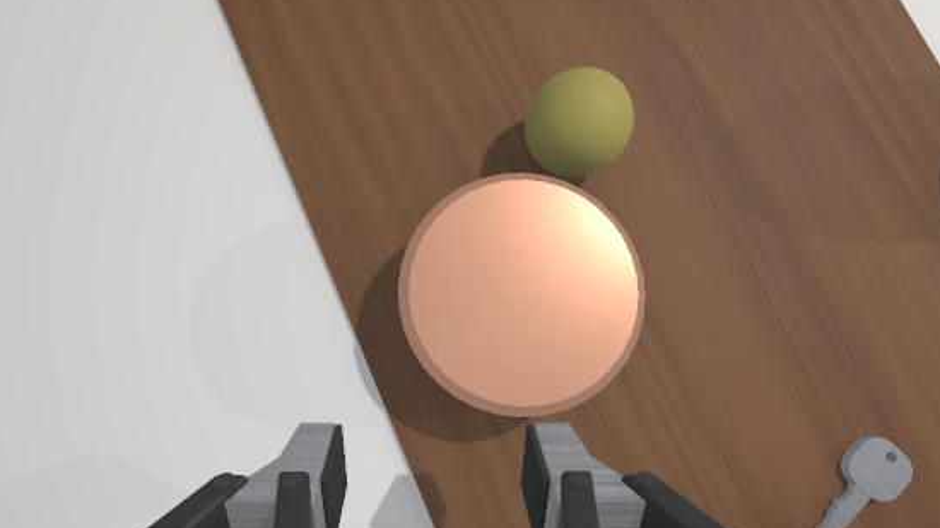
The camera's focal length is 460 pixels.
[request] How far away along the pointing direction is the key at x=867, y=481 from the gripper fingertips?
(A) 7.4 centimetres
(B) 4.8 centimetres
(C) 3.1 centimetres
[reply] C
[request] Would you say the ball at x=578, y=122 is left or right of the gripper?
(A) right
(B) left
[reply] A
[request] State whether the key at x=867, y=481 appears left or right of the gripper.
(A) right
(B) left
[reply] A
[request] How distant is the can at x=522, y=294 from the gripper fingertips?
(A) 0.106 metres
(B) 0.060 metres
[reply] B
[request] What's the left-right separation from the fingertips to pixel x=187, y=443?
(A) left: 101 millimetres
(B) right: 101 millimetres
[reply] A
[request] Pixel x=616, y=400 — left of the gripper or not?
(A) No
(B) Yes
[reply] A
